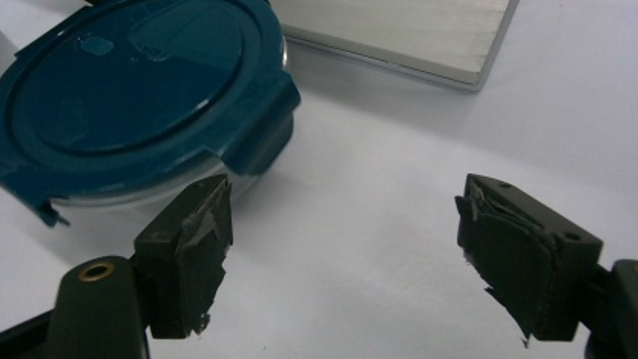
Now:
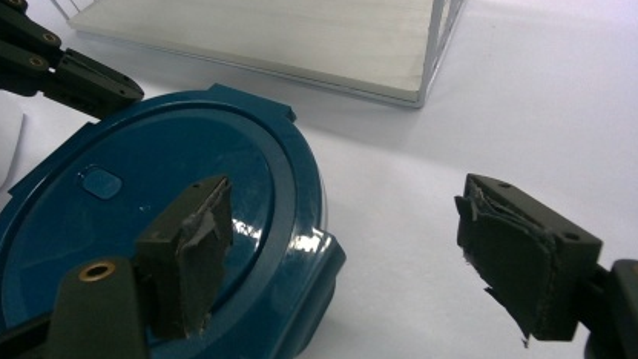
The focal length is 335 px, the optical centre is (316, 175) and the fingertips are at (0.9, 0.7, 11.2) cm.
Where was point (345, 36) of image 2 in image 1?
[395, 7]
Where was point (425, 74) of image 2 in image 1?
[487, 55]
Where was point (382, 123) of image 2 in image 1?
[437, 107]
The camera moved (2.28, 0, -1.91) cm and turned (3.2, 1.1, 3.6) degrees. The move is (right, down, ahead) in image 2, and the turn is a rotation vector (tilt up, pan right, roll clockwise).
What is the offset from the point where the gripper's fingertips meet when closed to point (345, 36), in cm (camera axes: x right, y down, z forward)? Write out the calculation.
Match in image 1: (395, 7)
Lens distortion: small
With the camera's turn undone = (395, 7) rotated by (-3.2, -1.1, -3.6) degrees = (376, 26)
Disparity in x = 376 − 345 = 31 px
Pixels from centre = 376 − 316 = 60 px
Depth = (focal length × move right − pixels from centre × move ahead) / disparity = (335 × 2.28 − 60 × (-1.91)) / 31 = (763.8 − (-114.6)) / 31 = 878.4 / 31 = 28.3 cm
Right of the camera = (x − centre x) × depth / focal length = (345 − 316) × 28.3 / 335 = 2.4 cm
Down from the camera = (y − centre y) × depth / focal length = (36 − 175) × 28.3 / 335 = -11.7 cm
From the fingertips = (right, down, depth) − fingertips = (2.4, -11.7, 28.3) − (0.9, 0.7, 11.2) = (1.5, -12.4, 17.1) cm
Is that point where the fingertips would close? no
